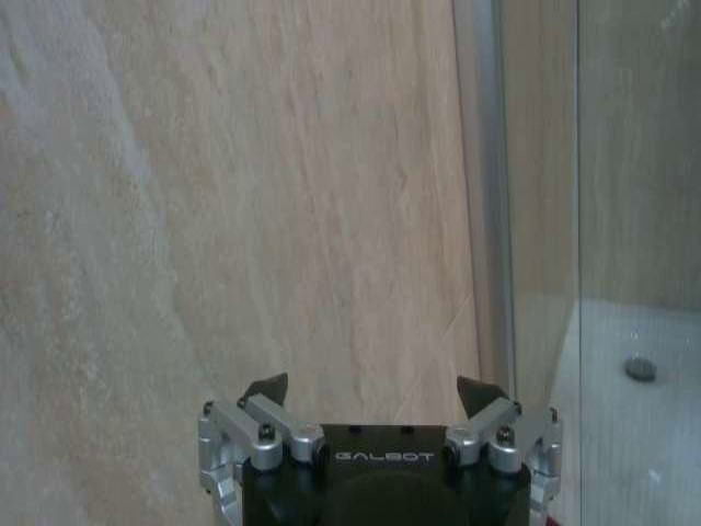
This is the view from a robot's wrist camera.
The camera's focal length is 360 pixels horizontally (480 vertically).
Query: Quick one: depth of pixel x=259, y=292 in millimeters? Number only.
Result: 192
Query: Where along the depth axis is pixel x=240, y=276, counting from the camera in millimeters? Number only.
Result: 183
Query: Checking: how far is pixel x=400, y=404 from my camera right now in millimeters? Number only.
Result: 309
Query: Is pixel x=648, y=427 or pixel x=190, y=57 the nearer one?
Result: pixel x=190, y=57
